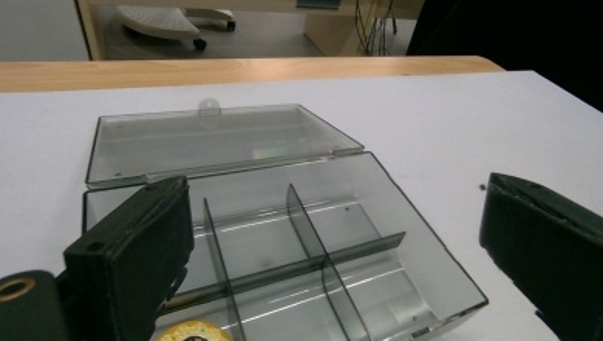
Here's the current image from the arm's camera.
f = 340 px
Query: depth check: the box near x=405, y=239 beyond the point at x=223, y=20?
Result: no
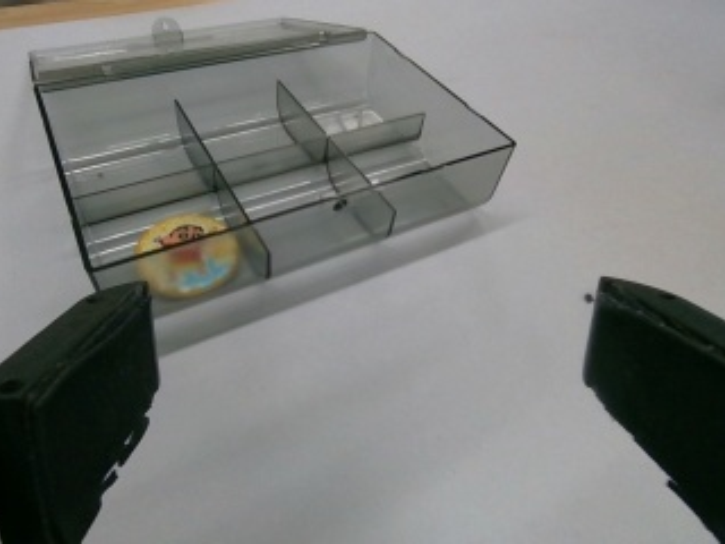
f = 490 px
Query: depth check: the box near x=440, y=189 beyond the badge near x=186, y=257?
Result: yes
